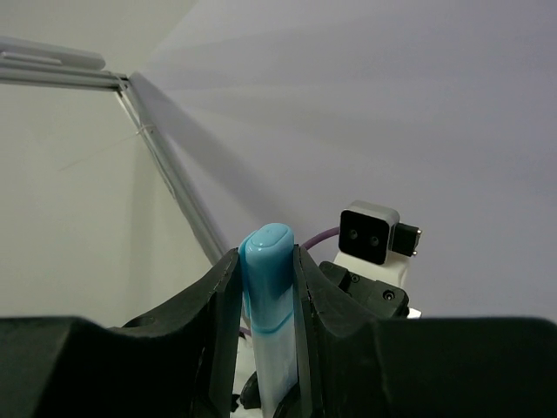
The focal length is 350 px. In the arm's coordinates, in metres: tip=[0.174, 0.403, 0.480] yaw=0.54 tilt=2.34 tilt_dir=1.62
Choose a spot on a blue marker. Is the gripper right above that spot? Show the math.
Blue marker: at (265, 252)
Spot straight below the gripper: (285, 290)
Error right in the picture ≈ 0.001 m
Error up in the picture ≈ -0.016 m (measured in the arm's xy plane; from this camera angle, the point appears above the landing spot)
Picture right, in the arm's axes = (cos(yaw), sin(yaw)) = (cos(0.54), sin(0.54)) = (0.858, 0.514)
Picture up, in the arm's axes = (-sin(yaw), cos(yaw)) = (-0.514, 0.858)
Move = error right × picture right + error up × picture up = 0.001 × (0.858, 0.514) + (-0.016) × (-0.514, 0.858) = (0.009, -0.013) m
Target = tip + move = (0.174, 0.403) + (0.009, -0.013) = (0.183, 0.390) m
Length of the move = √(0.009² + (-0.013)²) = 0.016 m
Lined up (within 0.02 m)? 0.016 < 0.02, so yes
